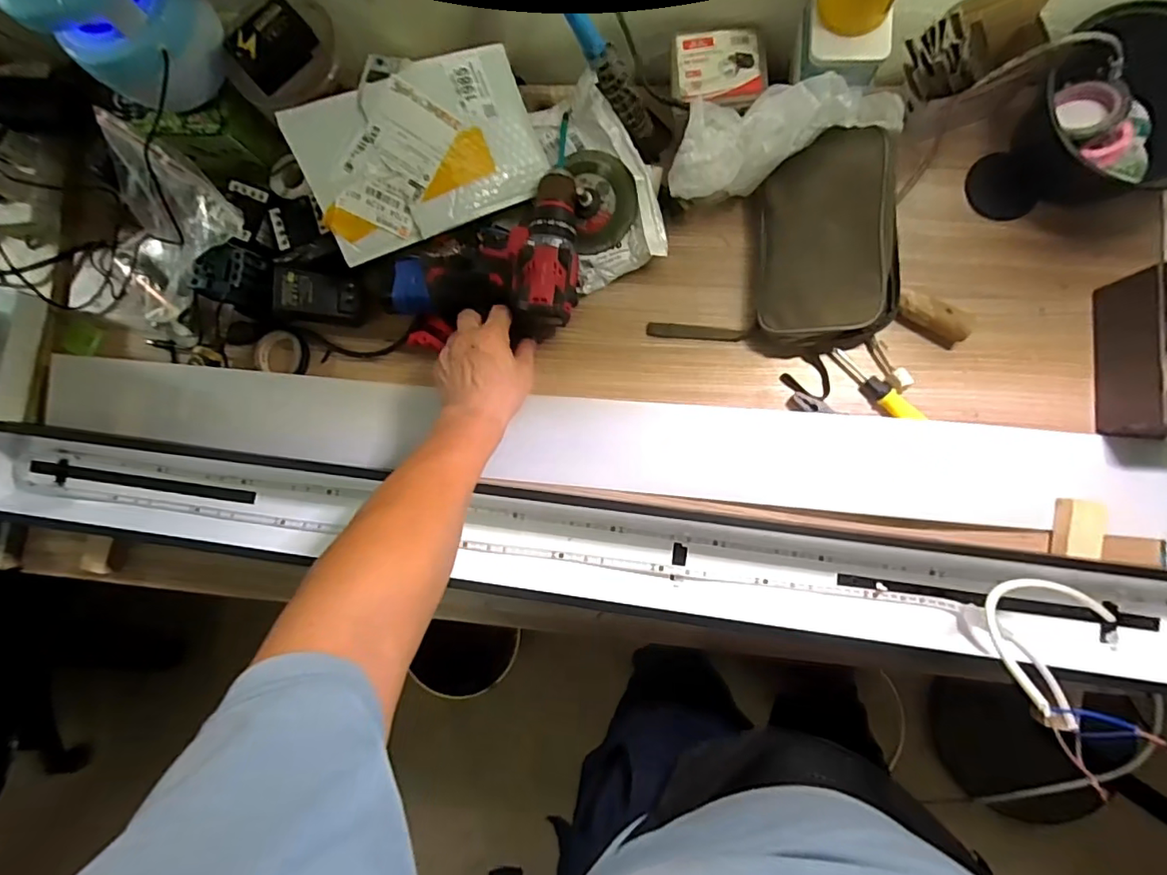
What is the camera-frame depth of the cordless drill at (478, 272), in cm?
56.4
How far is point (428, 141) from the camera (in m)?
0.527
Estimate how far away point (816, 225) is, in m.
0.507
